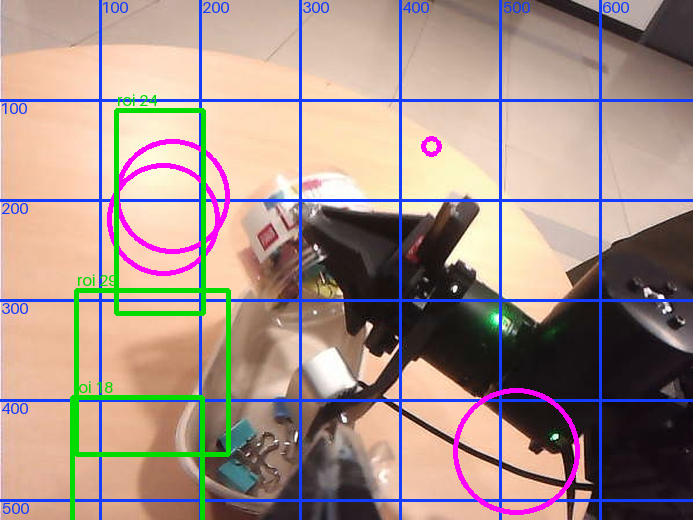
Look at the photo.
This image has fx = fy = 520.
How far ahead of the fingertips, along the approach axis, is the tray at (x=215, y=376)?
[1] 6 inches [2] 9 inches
[2]
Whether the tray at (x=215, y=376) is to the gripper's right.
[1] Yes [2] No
[2]
